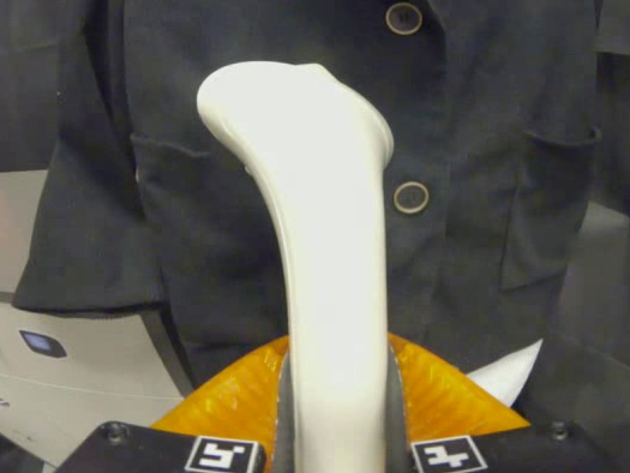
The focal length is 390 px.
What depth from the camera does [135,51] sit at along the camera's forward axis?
17.0cm

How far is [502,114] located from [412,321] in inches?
6.80

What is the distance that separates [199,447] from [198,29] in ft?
0.670

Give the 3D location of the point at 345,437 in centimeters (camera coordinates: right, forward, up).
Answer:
(0.7, 10.2, -7.1)

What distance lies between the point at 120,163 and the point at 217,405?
225 mm

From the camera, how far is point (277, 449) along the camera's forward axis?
79 millimetres

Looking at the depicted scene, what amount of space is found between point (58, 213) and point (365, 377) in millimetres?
256

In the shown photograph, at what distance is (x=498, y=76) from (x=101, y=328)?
36.5 centimetres

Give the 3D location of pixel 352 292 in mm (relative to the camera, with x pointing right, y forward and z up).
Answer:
(11, 118, -20)

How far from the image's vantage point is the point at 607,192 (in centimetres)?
68.2

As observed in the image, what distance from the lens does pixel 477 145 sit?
22.6 cm

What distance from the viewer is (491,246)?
260 mm

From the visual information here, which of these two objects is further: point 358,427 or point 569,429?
point 358,427

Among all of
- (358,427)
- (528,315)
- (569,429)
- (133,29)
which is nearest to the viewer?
(569,429)

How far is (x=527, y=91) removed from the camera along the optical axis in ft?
0.711

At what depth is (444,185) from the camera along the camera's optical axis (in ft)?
0.748

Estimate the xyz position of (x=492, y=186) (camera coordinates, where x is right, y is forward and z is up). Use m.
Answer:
(0.120, 0.241, 0.036)

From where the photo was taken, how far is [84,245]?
0.799ft

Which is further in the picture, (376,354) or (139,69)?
(139,69)

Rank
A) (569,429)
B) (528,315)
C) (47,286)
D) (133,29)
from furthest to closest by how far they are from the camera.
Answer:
(528,315) > (47,286) > (133,29) > (569,429)

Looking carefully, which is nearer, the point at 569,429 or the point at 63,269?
the point at 569,429

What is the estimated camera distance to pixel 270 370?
0.400 feet
